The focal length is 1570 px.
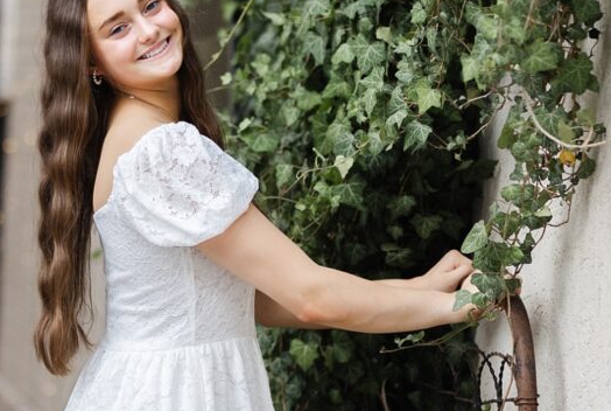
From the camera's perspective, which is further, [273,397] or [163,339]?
[273,397]

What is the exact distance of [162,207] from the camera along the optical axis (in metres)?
2.38

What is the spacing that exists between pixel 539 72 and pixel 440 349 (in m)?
0.76

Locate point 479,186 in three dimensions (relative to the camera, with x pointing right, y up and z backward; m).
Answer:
(0.32, 0.04, -2.87)

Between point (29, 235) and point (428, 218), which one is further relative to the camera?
point (29, 235)

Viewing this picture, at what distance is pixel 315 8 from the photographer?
2909mm

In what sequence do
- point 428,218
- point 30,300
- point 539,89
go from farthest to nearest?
point 30,300, point 428,218, point 539,89

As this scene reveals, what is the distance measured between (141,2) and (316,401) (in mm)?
978

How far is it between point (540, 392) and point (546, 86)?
554 mm

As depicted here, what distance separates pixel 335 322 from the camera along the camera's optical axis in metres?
2.40

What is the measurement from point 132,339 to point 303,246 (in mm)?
485

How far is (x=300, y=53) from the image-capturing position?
9.92 ft

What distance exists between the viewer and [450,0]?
2.50 meters

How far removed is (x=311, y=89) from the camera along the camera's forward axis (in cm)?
307

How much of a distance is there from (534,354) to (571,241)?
0.22 m

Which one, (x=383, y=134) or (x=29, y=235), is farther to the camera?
(x=29, y=235)

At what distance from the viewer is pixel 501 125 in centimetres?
277

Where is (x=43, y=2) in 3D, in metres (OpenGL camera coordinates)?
(-0.46, 0.36, -2.75)

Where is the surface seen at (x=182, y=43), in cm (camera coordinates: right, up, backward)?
(-20, 26, -256)

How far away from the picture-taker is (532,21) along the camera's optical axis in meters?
2.20

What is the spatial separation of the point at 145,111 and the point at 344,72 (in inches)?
18.6

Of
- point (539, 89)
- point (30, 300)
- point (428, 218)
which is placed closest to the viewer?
point (539, 89)

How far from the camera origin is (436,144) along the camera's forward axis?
282 centimetres
